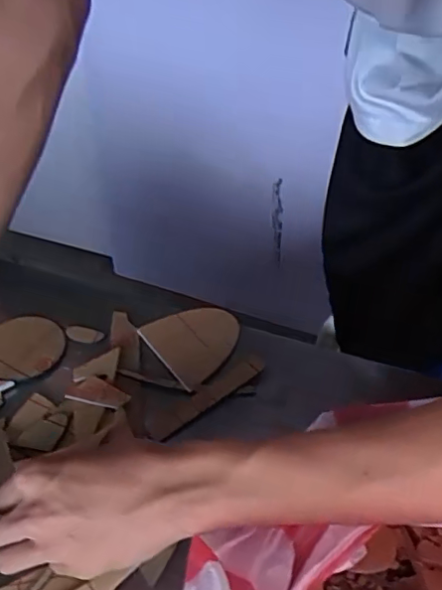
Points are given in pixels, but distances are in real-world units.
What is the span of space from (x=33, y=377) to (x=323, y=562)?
0.283 m

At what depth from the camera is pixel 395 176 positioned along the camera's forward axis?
0.478 metres

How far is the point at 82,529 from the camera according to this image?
289 millimetres

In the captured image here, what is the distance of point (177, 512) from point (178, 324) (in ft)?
0.746

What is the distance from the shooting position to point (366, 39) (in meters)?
0.493

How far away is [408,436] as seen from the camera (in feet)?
0.817

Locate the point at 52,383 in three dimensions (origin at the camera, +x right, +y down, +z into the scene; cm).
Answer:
(-13.8, 7.4, 45.4)

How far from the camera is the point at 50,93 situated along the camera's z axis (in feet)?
1.290

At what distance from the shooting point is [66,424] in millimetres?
417

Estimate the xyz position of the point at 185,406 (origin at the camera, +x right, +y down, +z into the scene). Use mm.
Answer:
(-28, 88, 427)

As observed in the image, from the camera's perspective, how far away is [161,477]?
0.298m

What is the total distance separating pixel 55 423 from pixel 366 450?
25.7 centimetres

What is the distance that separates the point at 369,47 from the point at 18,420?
0.417 metres

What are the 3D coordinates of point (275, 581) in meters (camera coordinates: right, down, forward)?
(0.030, 0.157, 0.288)

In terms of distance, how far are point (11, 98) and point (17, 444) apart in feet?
0.782

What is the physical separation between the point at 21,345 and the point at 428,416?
0.351m

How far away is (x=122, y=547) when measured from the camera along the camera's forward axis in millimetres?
294

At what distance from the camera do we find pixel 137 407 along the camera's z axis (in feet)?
1.411
